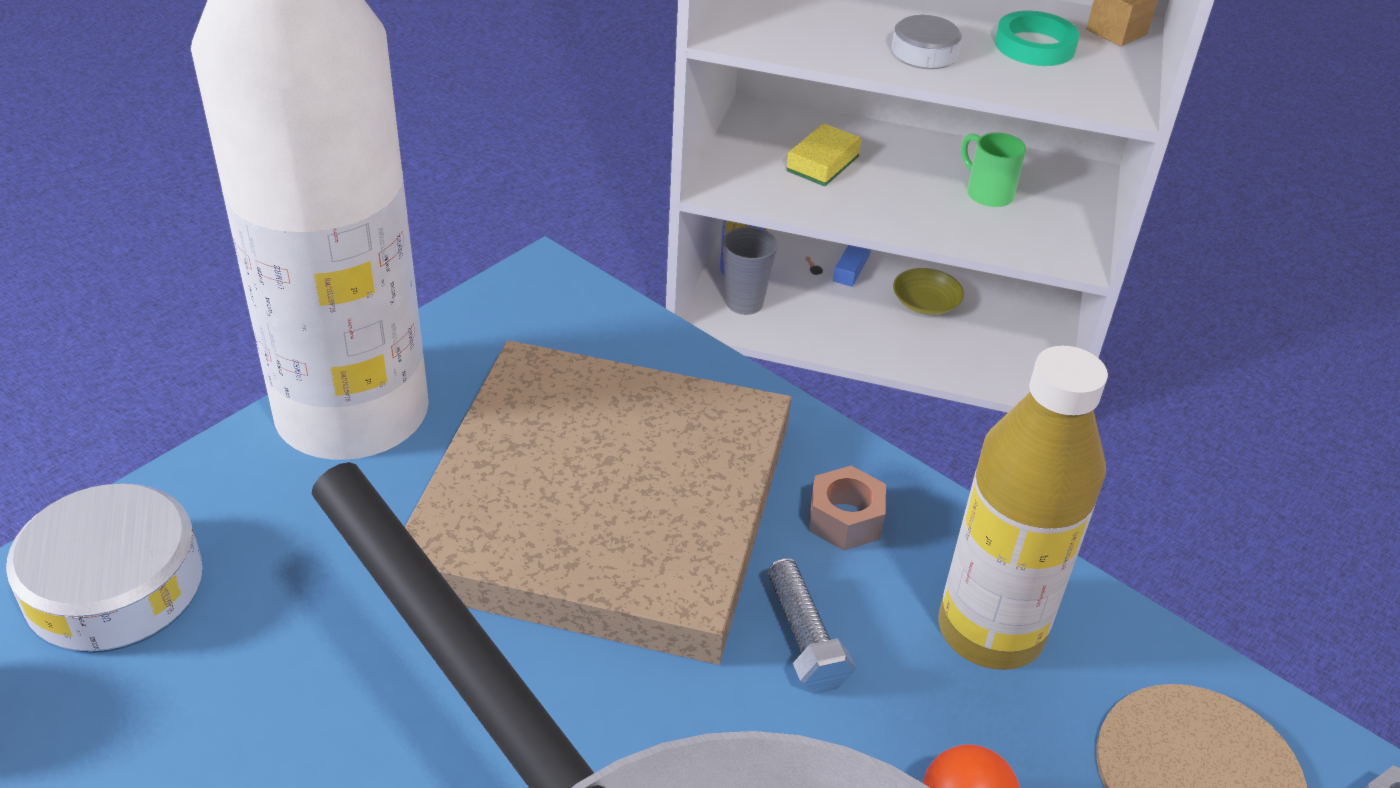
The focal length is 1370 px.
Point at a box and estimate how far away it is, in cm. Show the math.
Position in the image: (604, 498)
Opposite edges: (442, 459), (757, 531)
Size in pixels = √((757 − 442)² + (531 − 459)²) = 323 px
True size ≈ 17.3 cm
Depth = focal length × true size ÷ size in pixels = 1370 × 17.3 ÷ 323 = 73.4 cm
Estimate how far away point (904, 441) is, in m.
1.91
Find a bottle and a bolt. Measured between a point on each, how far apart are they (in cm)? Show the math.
Bottle: pixel (1027, 515), depth ≈ 60.3 cm
Bolt: pixel (809, 632), depth ≈ 66.3 cm
Difference across the image ≈ 11.1 cm
Depth difference = 66.3 − 60.3 = 6.0 cm
Straight-line distance = √(difference across the image² + depth difference²) = √(11.1² + 6.0²) = 12.6 cm
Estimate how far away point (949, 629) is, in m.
0.68
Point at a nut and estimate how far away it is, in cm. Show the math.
Position in the image: (845, 522)
Opposite edges: (844, 550), (851, 466)
Size in pixels = √((851 − 844)² + (550 − 466)²) = 84 px
True size ≈ 4.7 cm
Depth = focal length × true size ÷ size in pixels = 1370 × 4.7 ÷ 84 = 76.7 cm
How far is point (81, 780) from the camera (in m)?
0.61
